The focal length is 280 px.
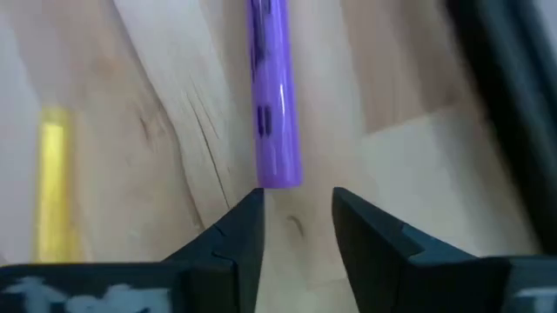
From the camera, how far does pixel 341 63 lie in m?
0.121

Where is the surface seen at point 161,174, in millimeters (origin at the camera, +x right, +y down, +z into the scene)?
(-51, 9, 126)

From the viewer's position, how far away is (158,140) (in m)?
0.126

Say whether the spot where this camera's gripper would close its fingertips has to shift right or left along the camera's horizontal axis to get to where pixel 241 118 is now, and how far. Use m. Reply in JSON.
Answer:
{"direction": "left", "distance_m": 0.026}

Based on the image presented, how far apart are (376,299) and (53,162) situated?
136 millimetres

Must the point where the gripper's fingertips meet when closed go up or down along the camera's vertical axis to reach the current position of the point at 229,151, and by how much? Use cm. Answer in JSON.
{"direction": "up", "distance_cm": 2.0}

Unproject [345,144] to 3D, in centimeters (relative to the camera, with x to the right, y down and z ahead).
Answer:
(2.9, -0.4, 12.0)

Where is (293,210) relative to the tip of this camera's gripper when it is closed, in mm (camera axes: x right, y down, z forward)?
(-3, 6, 13)

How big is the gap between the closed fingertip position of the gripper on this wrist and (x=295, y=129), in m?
0.028

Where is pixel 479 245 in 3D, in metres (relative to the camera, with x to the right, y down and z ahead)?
(0.084, 0.038, 0.116)

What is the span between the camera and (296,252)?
122 millimetres

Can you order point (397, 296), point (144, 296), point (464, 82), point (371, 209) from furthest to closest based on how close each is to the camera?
point (464, 82) > point (371, 209) > point (397, 296) > point (144, 296)

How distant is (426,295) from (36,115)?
0.544 feet

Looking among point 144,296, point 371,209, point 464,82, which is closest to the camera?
point 144,296

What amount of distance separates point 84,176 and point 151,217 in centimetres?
3.7

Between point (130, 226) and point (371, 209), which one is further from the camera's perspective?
point (130, 226)

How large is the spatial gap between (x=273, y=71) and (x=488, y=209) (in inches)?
4.10

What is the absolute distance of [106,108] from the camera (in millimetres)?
128

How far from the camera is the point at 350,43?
12.0cm

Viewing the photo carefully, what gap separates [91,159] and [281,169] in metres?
0.089

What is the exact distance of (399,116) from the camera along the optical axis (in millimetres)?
119

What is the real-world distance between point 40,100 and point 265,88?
108 millimetres

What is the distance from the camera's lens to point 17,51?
0.428 ft

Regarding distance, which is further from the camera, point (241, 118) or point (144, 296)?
point (241, 118)

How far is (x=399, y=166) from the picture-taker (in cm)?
11.9

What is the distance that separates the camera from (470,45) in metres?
0.113

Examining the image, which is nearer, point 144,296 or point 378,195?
point 144,296
